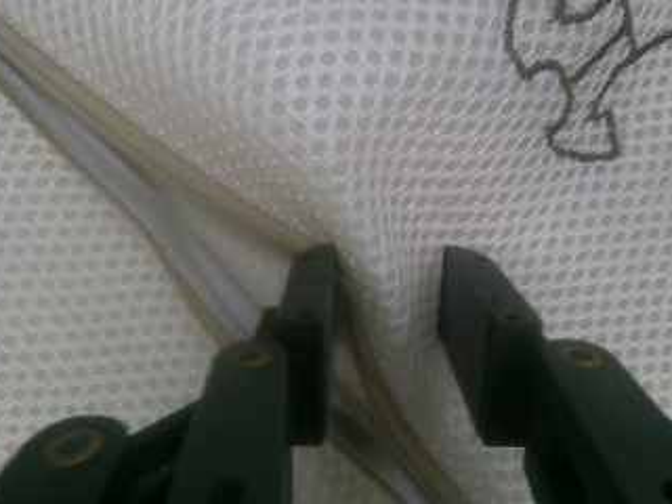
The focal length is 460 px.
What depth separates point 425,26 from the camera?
83mm

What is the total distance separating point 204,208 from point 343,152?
1.26 inches

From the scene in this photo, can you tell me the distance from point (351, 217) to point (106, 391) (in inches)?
2.52

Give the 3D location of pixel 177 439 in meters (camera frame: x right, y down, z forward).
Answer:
(-0.022, 0.026, 0.063)

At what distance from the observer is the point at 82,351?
0.098m

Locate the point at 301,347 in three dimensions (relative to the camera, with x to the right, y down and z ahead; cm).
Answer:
(-0.5, 1.5, 7.1)

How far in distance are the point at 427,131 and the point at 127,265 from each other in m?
0.068

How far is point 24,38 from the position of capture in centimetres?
9.5

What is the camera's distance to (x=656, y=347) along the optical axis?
0.311 ft

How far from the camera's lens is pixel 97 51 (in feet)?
0.303

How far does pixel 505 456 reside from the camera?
3.70 inches

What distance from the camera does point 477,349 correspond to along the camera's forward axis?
0.241 feet

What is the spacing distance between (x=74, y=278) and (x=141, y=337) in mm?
19

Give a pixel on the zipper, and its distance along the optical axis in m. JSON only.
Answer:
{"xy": [143, 211], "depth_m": 0.097}

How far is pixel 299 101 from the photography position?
8.4 centimetres
